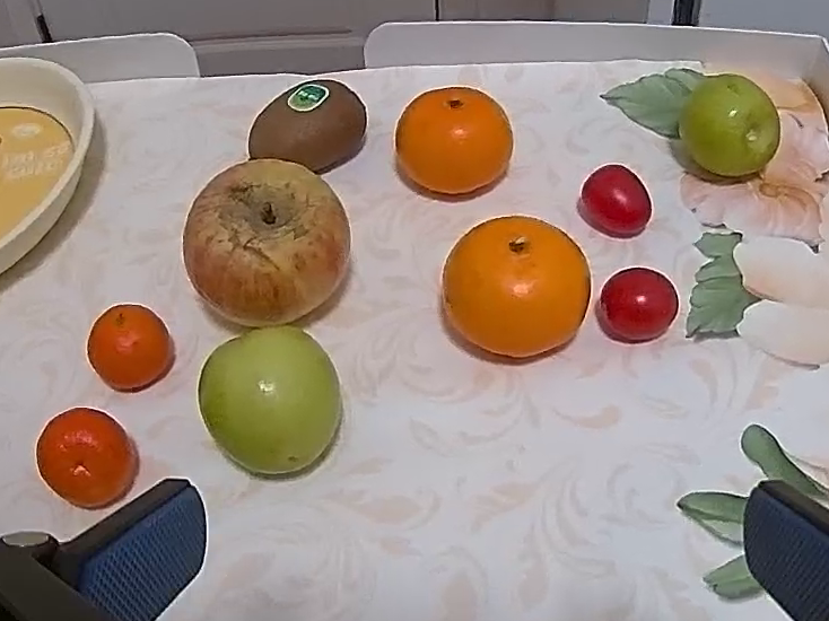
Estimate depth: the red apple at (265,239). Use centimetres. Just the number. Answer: 33
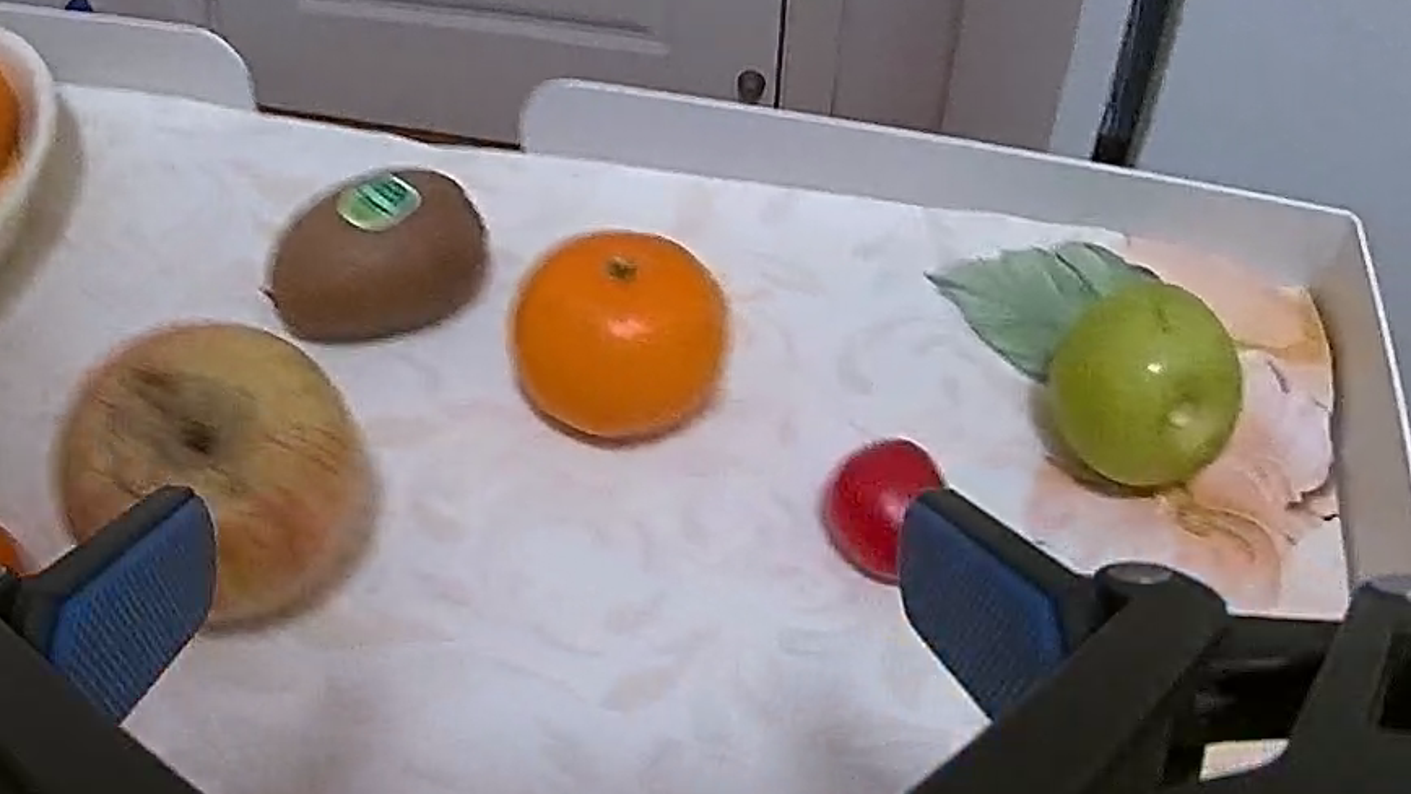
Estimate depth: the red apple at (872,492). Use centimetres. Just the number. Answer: 28
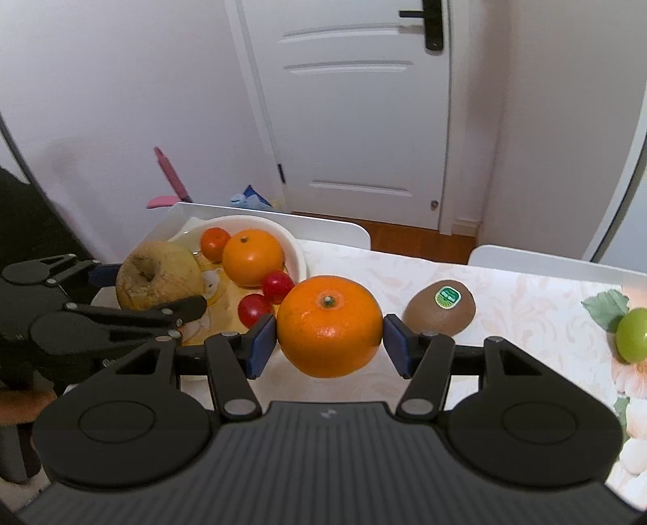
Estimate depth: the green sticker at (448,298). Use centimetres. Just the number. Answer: 23
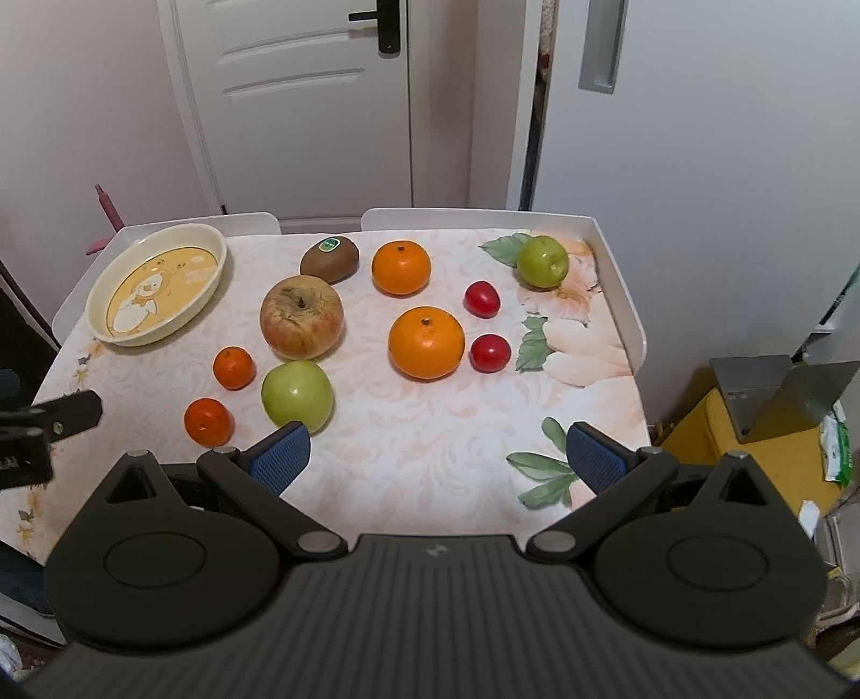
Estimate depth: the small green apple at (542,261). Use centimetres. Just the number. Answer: 37
